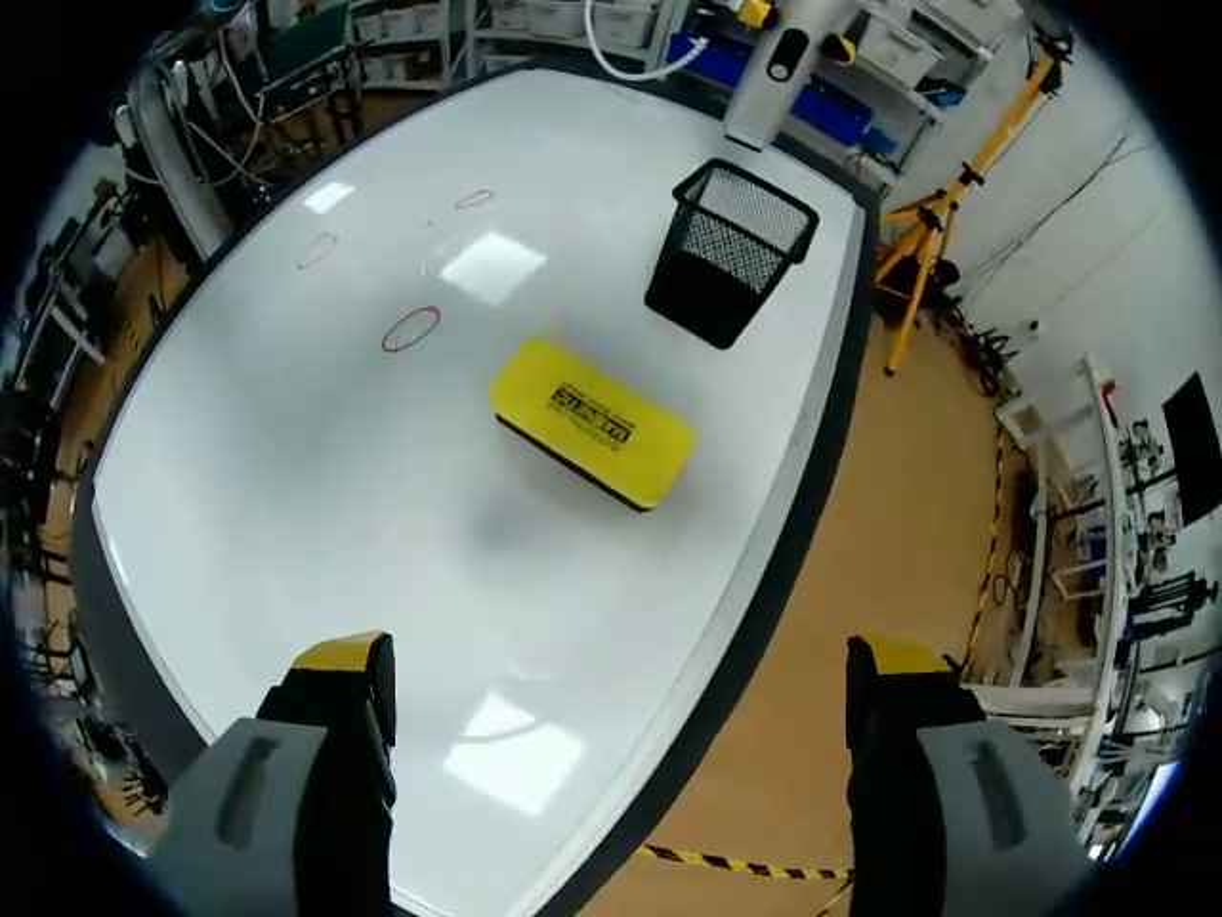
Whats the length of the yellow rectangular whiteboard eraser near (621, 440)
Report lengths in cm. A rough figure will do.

Best guess, 11 cm.

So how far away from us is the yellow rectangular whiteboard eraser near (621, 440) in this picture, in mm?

Its depth is about 207 mm.

